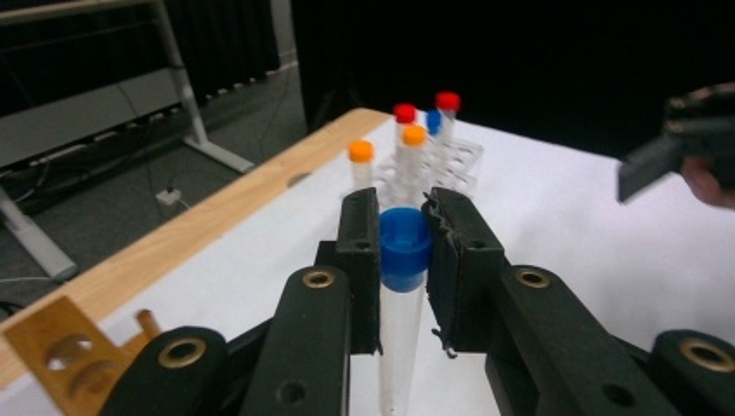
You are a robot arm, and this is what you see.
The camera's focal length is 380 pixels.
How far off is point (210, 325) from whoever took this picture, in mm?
Close to 321mm.

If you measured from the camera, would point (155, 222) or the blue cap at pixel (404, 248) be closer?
Looks like the blue cap at pixel (404, 248).

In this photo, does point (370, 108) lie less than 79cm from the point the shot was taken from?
nope

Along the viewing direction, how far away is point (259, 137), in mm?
Roughly 1896mm from the viewpoint.

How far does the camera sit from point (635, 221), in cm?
41.4cm from the camera.

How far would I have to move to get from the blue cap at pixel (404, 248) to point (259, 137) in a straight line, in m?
It's about 1.925m.

